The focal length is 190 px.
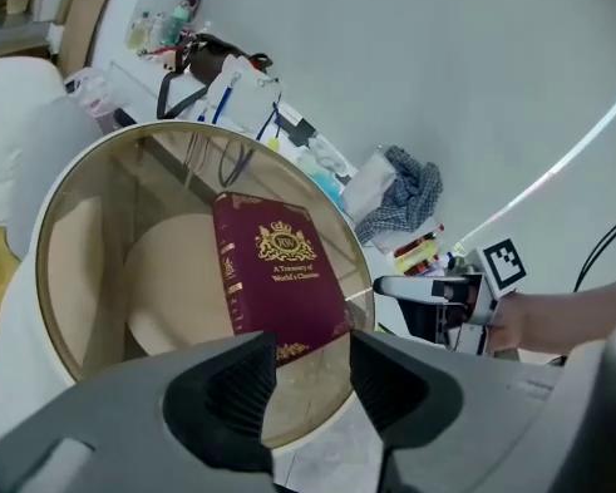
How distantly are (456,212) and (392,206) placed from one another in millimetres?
350

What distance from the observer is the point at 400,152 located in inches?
22.77

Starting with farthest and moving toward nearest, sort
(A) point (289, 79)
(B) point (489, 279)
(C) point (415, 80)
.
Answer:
1. (A) point (289, 79)
2. (C) point (415, 80)
3. (B) point (489, 279)

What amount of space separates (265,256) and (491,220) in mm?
986

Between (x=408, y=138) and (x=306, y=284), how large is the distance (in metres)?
0.672

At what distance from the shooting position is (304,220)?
1.037 ft

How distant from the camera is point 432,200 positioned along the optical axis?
0.520 meters

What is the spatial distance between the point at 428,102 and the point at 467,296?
0.681 meters

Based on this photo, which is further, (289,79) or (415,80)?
(289,79)

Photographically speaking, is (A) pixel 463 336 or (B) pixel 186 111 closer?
(A) pixel 463 336

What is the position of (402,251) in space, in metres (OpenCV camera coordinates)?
(0.398, 0.024, 0.746)

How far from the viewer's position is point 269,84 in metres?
0.456

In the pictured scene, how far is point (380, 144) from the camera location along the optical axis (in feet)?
2.073

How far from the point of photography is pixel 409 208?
554 millimetres

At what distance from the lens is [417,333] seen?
231 millimetres

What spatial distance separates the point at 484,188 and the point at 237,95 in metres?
0.982

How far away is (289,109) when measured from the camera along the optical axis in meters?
0.671

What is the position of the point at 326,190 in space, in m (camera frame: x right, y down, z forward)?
(0.067, -0.206, 0.665)

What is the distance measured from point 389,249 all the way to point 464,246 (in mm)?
449

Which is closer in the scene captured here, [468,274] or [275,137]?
[468,274]

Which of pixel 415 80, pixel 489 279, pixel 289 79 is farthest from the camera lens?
pixel 289 79

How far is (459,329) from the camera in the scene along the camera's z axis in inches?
7.41

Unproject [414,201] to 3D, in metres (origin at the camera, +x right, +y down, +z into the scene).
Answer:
(0.343, -0.145, 0.545)
